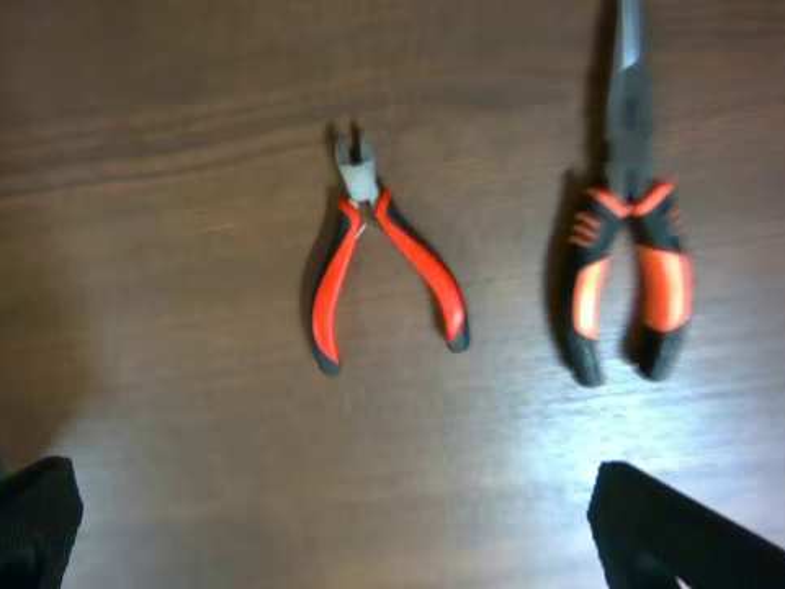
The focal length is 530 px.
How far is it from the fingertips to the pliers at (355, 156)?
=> 166 millimeters
